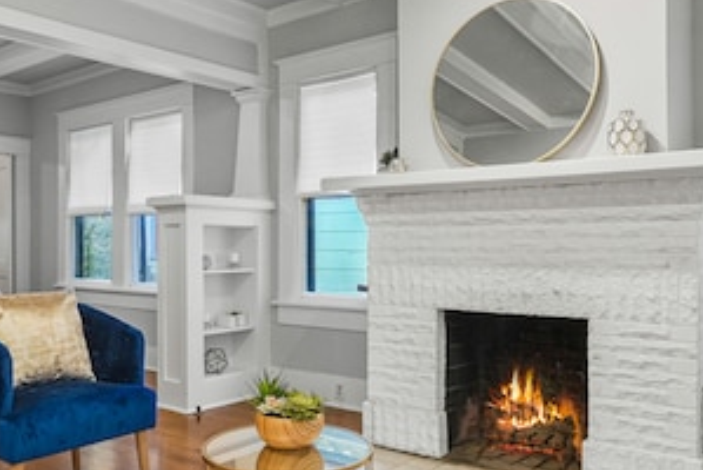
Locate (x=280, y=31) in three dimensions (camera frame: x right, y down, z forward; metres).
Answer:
(-0.52, -1.46, 5.18)

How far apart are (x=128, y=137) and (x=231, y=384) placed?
265 cm

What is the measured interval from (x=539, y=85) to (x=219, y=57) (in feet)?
7.63

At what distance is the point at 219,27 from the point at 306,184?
1241 mm

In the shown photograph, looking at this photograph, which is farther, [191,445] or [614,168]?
[191,445]

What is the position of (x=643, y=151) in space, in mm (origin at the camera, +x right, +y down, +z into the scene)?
(1241, -358, 3219)

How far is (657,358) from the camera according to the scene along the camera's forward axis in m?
3.16

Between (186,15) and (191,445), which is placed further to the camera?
(186,15)

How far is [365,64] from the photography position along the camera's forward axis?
4.69 m

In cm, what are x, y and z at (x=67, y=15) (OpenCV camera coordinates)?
(-161, -124, 398)

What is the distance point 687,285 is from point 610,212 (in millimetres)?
438

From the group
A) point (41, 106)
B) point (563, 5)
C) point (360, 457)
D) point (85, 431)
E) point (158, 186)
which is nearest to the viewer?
point (360, 457)

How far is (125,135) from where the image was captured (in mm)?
6419

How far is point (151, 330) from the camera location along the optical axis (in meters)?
6.19

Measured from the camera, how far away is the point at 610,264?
3.29 metres

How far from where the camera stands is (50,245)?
7.17m

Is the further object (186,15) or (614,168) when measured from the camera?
(186,15)

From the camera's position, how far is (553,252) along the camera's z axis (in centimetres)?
345

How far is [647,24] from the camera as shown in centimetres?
327

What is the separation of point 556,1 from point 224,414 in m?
3.17

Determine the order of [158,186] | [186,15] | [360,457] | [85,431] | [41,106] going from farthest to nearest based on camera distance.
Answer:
[41,106]
[158,186]
[186,15]
[85,431]
[360,457]

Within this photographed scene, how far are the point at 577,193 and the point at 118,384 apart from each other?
2.25 meters

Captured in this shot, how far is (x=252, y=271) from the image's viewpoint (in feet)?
16.8
